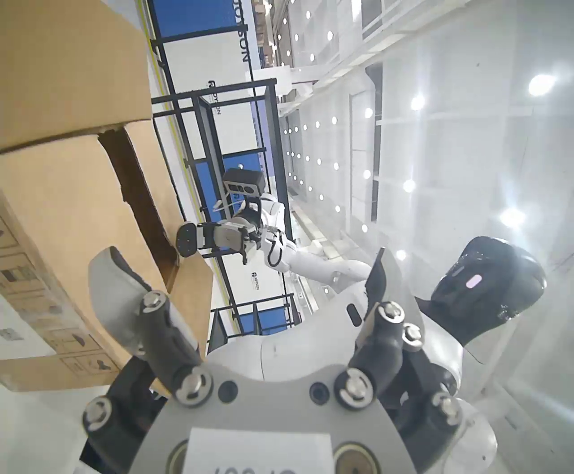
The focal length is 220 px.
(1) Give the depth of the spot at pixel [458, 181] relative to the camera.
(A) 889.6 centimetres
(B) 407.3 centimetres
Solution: (B)
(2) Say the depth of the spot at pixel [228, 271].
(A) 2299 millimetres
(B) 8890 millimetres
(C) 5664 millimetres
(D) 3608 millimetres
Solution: (D)
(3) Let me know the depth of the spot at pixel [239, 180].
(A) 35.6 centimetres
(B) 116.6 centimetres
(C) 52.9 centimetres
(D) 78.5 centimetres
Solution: (A)
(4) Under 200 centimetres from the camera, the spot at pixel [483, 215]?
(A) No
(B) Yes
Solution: (A)
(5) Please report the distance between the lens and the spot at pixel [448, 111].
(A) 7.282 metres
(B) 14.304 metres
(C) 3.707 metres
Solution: (C)
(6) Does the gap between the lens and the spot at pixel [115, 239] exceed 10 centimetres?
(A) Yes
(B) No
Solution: (A)
